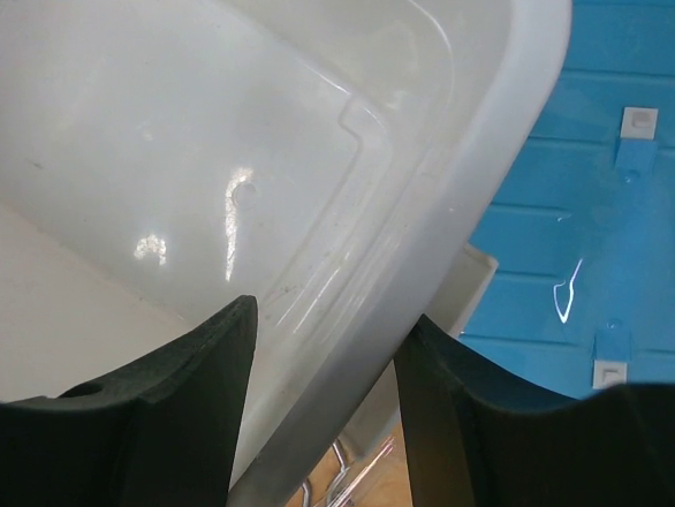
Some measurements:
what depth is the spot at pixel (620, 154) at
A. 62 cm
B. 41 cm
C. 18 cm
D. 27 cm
D

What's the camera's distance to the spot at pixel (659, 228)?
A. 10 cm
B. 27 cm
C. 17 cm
B

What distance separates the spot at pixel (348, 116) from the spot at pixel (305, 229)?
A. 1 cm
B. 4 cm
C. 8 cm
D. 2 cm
C

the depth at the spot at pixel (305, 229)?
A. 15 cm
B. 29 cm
B

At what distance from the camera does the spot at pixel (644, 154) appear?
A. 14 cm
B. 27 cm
B

